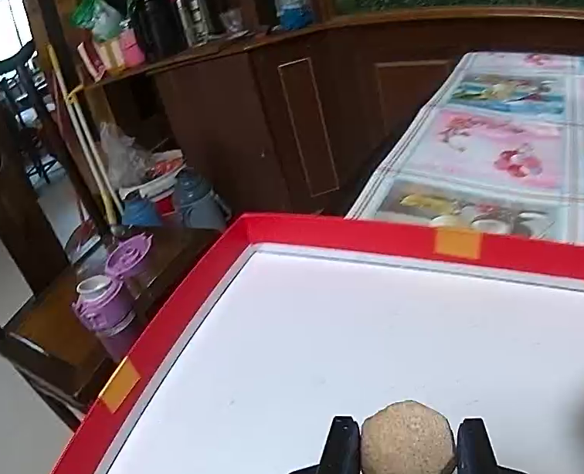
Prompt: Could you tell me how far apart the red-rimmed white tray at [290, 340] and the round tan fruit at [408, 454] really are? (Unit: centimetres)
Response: 14.0

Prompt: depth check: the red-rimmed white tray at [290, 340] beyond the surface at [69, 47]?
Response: no

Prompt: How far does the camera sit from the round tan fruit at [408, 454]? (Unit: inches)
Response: 4.1

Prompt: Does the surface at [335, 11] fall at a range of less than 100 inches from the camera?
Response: yes

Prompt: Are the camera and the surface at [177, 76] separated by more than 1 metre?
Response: yes

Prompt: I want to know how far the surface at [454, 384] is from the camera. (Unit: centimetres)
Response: 19.6

